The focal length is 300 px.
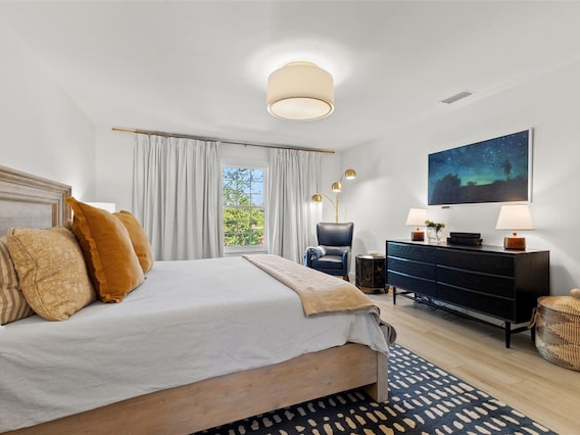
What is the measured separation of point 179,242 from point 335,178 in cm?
305

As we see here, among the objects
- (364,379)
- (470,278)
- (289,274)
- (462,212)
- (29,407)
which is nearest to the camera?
(29,407)

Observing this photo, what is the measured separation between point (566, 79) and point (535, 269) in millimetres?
1634

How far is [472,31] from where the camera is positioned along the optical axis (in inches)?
77.7

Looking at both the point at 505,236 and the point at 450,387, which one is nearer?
the point at 450,387

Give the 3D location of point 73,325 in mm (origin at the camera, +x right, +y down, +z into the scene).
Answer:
(-892, 444, 1274)

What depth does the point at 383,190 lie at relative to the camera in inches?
181

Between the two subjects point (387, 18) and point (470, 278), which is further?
point (470, 278)

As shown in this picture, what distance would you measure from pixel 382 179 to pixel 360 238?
1.13 m

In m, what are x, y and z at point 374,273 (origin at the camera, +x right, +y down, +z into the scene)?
(1.20, 0.79, 4.17)

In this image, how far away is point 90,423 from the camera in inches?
50.5

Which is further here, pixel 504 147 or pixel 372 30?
pixel 504 147

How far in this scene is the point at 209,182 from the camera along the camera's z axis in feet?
15.6

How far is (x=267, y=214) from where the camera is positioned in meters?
5.34

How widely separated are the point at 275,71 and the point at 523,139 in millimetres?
2379

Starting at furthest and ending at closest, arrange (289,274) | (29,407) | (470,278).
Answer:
(470,278), (289,274), (29,407)

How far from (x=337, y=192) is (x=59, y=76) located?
415 cm

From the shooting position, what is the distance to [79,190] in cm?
360

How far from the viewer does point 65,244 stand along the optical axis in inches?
58.4

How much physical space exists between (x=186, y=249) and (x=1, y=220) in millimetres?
2688

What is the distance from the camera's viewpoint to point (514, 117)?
279 centimetres

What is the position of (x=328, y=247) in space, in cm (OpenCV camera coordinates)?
(63, 49, 479)

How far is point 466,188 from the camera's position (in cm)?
323
